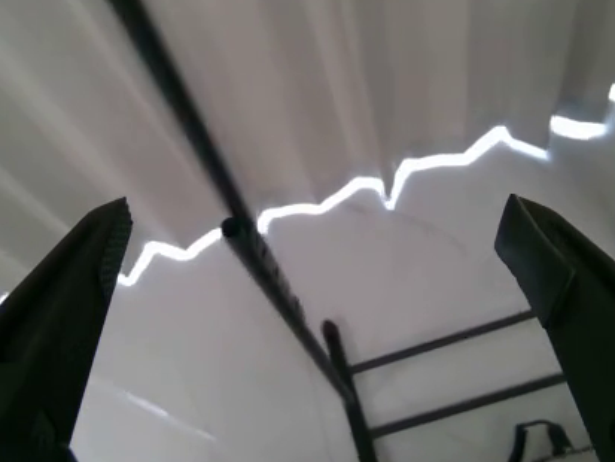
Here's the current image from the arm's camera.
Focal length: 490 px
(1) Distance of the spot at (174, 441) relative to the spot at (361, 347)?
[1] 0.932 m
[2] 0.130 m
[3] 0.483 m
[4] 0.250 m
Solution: [3] 0.483 m
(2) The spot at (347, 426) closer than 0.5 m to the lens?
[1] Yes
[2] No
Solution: [2] No
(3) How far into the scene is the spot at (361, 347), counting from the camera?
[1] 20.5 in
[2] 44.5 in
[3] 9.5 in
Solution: [2] 44.5 in
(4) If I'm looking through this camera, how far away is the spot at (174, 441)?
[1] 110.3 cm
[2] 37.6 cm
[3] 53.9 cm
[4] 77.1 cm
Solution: [1] 110.3 cm
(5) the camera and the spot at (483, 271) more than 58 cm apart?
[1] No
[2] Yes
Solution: [2] Yes
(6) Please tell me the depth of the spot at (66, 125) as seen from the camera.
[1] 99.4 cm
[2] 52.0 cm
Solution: [1] 99.4 cm
